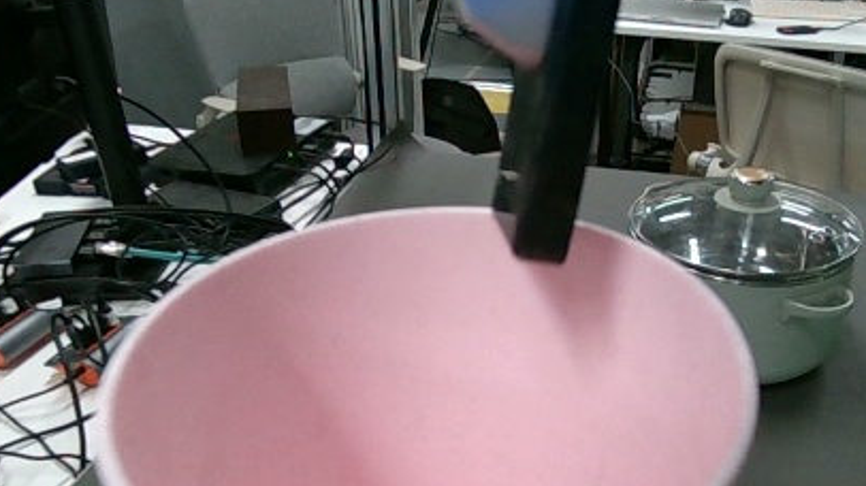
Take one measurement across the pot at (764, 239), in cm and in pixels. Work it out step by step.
Actual span: about 21.8 cm
Opposite edges: (703, 180), (840, 335)
Span in pixels = sqrt((840 - 703)^2 + (335 - 180)^2) = 207 px
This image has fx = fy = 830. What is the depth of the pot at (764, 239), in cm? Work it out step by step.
Distance from the camera = focal length * actual span / span in pixels = 830 * 21.8 / 207 = 87.4 cm
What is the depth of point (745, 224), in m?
0.82
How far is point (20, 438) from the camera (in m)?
0.77
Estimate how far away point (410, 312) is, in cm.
13.3
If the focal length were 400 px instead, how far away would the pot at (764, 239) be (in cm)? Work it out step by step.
Distance from the camera = focal length * actual span / span in pixels = 400 * 21.8 / 207 = 42.1 cm
